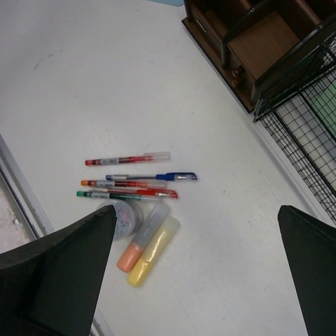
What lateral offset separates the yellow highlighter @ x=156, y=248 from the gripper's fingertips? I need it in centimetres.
Left 6.4 centimetres
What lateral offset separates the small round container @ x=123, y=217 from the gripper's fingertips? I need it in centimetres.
Left 10.7 centimetres
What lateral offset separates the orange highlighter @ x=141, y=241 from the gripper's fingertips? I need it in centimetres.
Left 8.8 centimetres
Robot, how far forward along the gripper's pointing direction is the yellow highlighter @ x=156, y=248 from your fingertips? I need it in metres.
0.109 metres
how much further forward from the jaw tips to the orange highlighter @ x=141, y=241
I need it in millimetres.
118 millimetres
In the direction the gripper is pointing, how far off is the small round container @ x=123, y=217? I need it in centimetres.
13.2 centimetres
